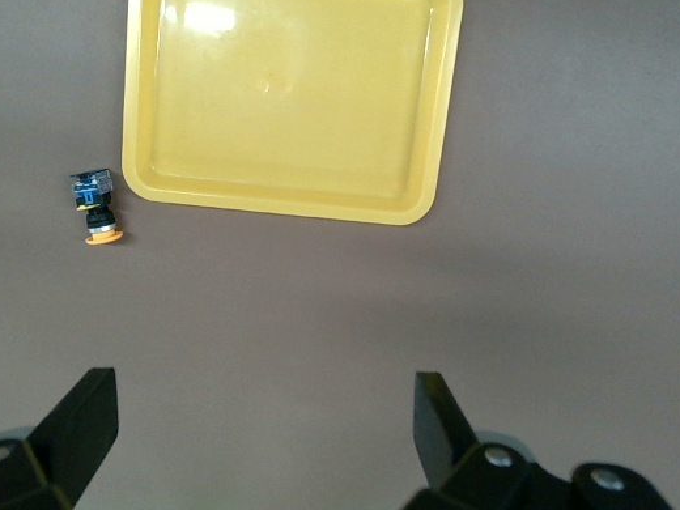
**How much lateral travel brings the tool tip in line with the yellow button at 96,205? (in mm)**
I'd say 207 mm left.

**What's the distance to the yellow button at 96,205 from the camera position? (in mm)**
About 538 mm from the camera.

**For alignment with the yellow tray at 289,80, how much vertical motion in the tool frame does the gripper need? (in mm)**
Jog 141 mm up.

**Along the tool's pointing axis, how far past the tip is the yellow tray at 289,80? (in mm)**
Around 399 mm forward.

